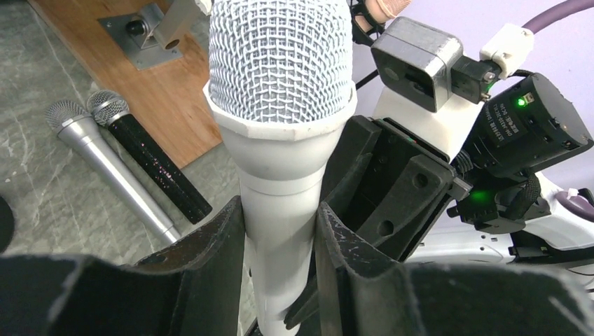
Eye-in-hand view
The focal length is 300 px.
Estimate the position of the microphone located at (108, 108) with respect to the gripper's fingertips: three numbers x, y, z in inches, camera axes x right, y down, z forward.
(-9.9, -4.0, 10.2)
